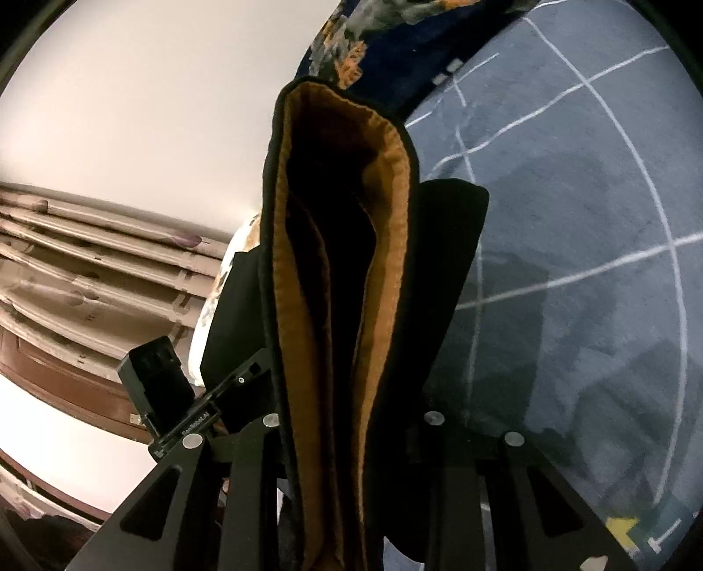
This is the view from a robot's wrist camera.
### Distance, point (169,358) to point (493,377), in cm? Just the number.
29.3

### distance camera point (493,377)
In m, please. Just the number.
0.127

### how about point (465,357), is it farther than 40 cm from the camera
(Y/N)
N

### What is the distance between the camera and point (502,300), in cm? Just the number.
13.4

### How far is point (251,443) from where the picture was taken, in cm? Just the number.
6.9

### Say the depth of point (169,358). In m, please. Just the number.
0.238

